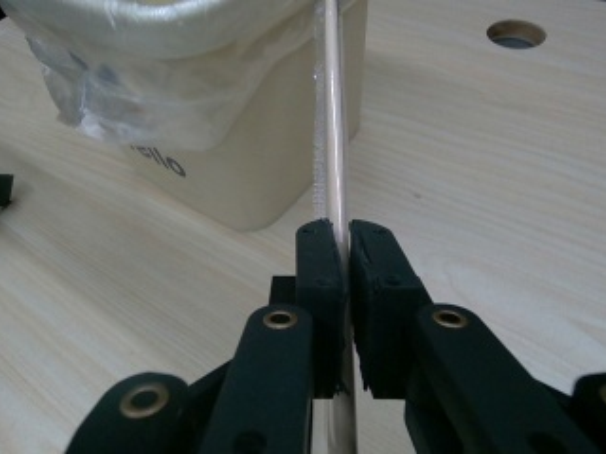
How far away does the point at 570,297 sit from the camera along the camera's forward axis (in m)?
0.219

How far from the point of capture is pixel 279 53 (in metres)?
0.185

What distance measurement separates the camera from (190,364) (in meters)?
0.221

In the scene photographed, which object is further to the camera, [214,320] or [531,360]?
[214,320]

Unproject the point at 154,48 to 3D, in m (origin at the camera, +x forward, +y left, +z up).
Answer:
(0.155, 0.056, 0.068)

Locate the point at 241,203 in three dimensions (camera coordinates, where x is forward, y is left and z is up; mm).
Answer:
(244, 36, 14)

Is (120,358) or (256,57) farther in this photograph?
(120,358)

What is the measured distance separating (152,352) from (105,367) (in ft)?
0.087

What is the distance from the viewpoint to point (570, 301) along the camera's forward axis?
0.219 m

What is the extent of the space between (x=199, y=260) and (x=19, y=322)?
11.2 centimetres

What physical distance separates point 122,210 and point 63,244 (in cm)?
4.4

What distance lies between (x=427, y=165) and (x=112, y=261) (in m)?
0.221

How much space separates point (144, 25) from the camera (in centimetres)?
15.0

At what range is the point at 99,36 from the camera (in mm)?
164

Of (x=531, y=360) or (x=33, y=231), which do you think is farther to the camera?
(x=33, y=231)

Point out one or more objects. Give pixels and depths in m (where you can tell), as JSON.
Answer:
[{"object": "clear plastic bag", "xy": [106, 89]}, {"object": "bin", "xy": [216, 104], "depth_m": 0.178}, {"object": "thin wooden stick", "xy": [330, 123], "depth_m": 0.126}]

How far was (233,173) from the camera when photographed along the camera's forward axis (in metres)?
0.221

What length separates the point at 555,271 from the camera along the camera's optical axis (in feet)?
0.754
